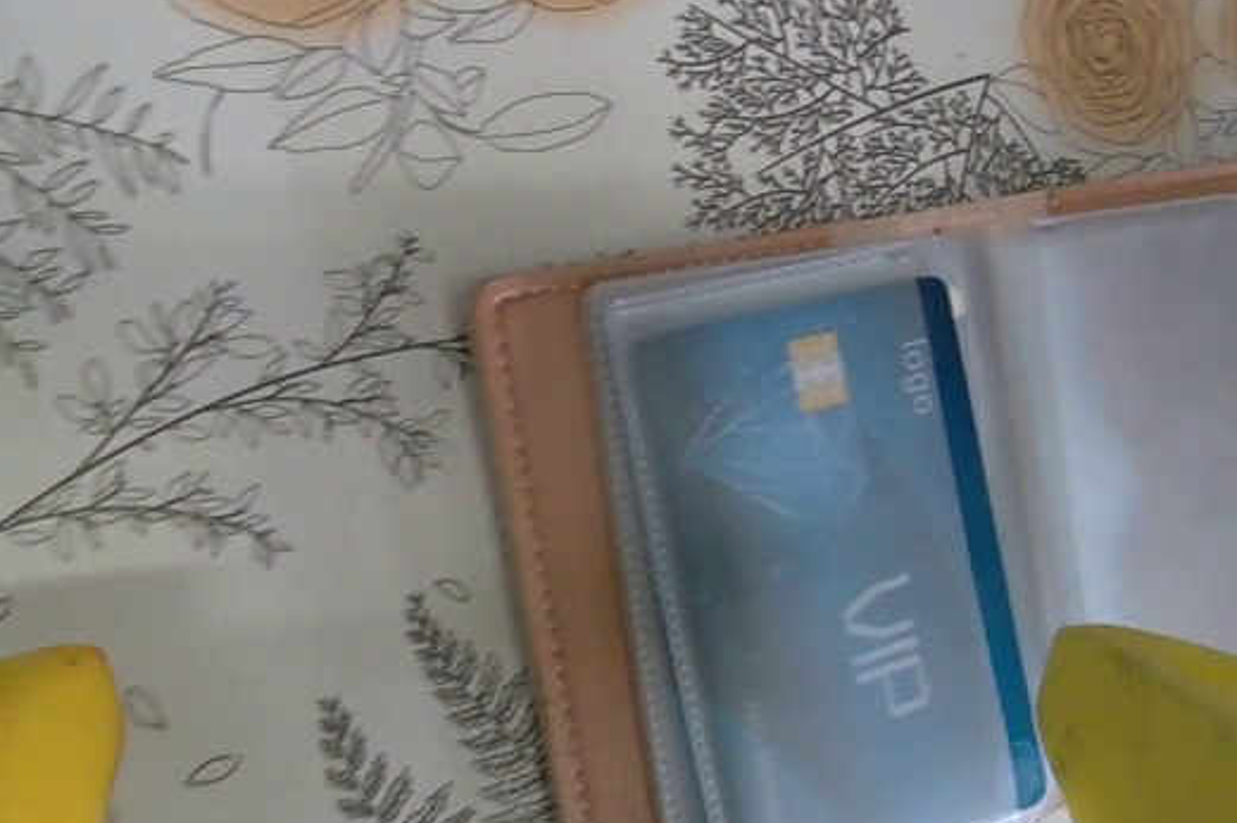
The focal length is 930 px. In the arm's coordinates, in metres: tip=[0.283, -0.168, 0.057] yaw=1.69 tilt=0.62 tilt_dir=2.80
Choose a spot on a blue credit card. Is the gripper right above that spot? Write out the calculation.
Blue credit card: pixel (819, 526)
Where the gripper would land: (488, 608)
Gap right in the picture ≈ 0.049 m
Gap up in the picture ≈ 0.010 m
Picture right, in the arm's axes = (cos(yaw), sin(yaw)) = (cos(1.69), sin(1.69)) = (-0.119, 0.993)
Picture up, in the arm's axes = (-sin(yaw), cos(yaw)) = (-0.993, -0.119)
Move = gap right * picture right + gap up * picture up = 0.049 * (-0.119, 0.993) + 0.010 * (-0.993, -0.119) = (-0.016, 0.047) m
Target = tip + move = (0.283, -0.168) + (-0.016, 0.047) = (0.267, -0.121) m
Length of the move = sqrt((-0.016)^2 + 0.047^2) = 0.050 m
Lined up (within 0.02 m)? 0.050 >= 0.02, so no
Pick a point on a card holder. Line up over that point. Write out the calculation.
Card holder: pixel (1114, 353)
Where the gripper would land: (488, 608)
Gap right in the picture ≈ 0.114 m
Gap up in the picture ≈ 0.038 m
Picture right, in the arm's axes = (cos(yaw), sin(yaw)) = (cos(1.69), sin(1.69)) = (-0.119, 0.993)
Picture up, in the arm's axes = (-sin(yaw), cos(yaw)) = (-0.993, -0.119)
Move = gap right * picture right + gap up * picture up = 0.114 * (-0.119, 0.993) + 0.038 * (-0.993, -0.119) = (-0.051, 0.109) m
Target = tip + move = (0.283, -0.168) + (-0.051, 0.109) = (0.232, -0.059) m
Length of the move = sqrt((-0.051)^2 + 0.109^2) = 0.120 m
Lined up to begin with (within 0.02 m)? 0.120 >= 0.02, so no
